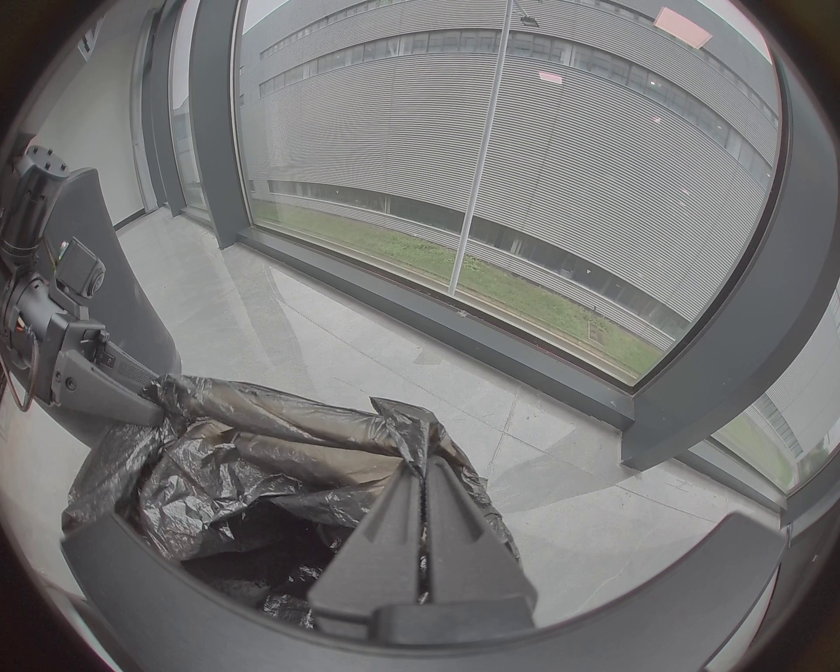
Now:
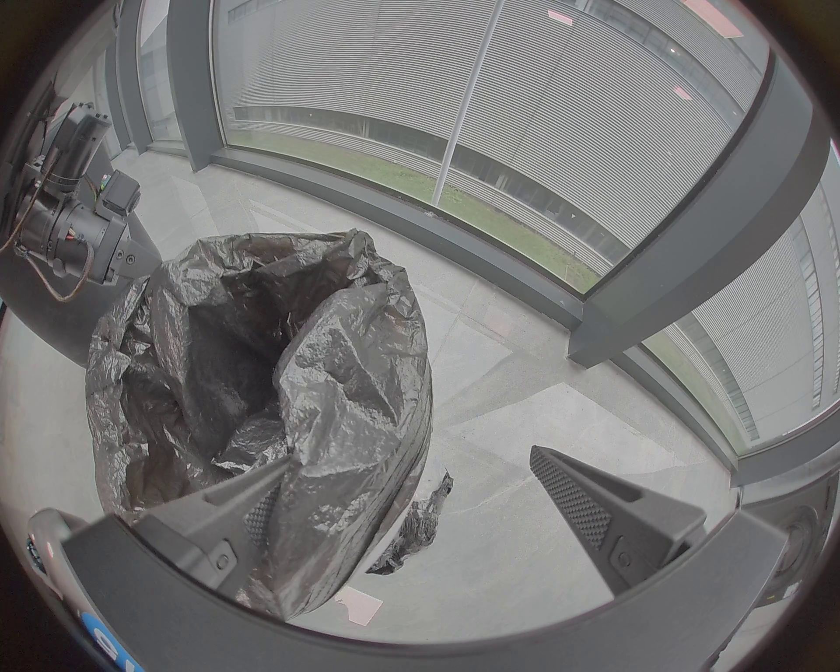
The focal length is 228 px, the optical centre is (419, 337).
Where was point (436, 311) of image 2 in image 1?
[477, 434]
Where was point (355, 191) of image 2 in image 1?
[381, 288]
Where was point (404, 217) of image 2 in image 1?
[434, 319]
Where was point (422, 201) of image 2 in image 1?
[452, 295]
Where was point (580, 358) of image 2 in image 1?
[636, 464]
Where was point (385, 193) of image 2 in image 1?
[412, 289]
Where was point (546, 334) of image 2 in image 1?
[597, 441]
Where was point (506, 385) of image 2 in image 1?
[558, 513]
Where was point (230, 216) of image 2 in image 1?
[250, 307]
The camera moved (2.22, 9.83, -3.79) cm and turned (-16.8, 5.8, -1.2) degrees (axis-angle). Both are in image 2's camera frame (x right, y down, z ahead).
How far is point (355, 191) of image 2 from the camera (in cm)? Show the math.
In image 1: (381, 288)
Lens distortion: too large to triangulate
Estimated depth ≈ 50.0 cm
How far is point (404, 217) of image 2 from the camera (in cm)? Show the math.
In image 1: (434, 319)
Lens distortion: too large to triangulate
Estimated depth ≈ 48.0 cm
